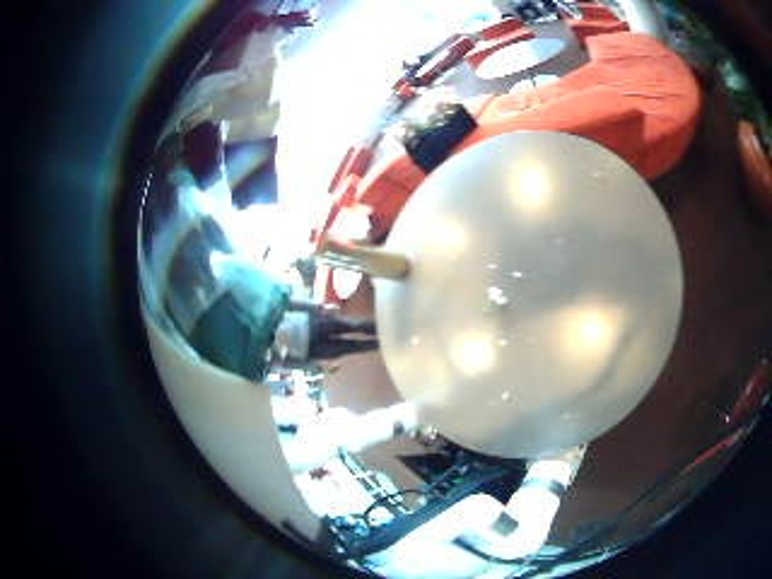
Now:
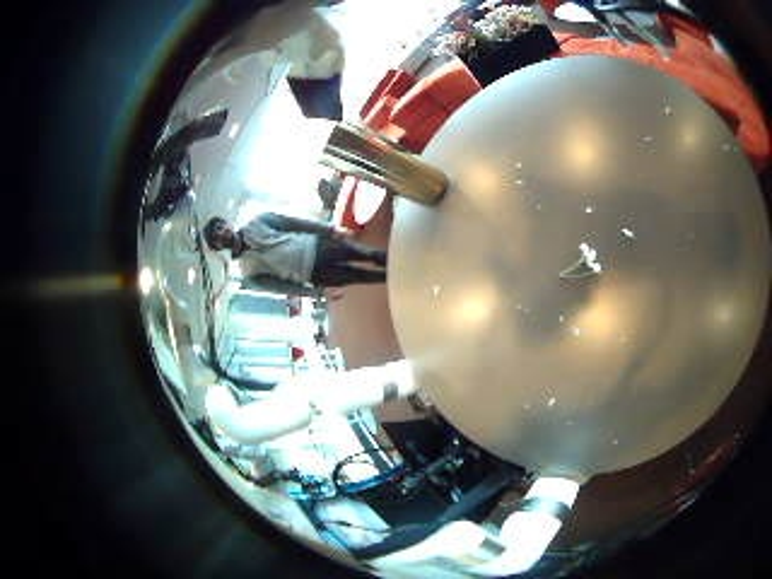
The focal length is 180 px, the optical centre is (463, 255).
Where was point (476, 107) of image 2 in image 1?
[419, 203]
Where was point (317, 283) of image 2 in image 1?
[315, 357]
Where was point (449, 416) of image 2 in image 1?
[452, 437]
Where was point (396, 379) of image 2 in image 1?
[401, 418]
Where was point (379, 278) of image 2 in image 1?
[371, 346]
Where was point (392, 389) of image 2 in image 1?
[399, 426]
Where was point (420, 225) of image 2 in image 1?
[397, 296]
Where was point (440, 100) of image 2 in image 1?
[396, 179]
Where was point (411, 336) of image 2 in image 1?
[406, 381]
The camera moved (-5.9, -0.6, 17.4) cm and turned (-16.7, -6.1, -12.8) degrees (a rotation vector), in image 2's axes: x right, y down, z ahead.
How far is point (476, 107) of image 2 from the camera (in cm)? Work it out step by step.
In image 1: (419, 203)
Lens distortion: too large to triangulate
Depth by eye ≈ 40.7 cm
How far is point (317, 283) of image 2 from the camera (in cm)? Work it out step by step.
In image 1: (315, 357)
Lens distortion: too large to triangulate
Depth by eye ≈ 101.0 cm
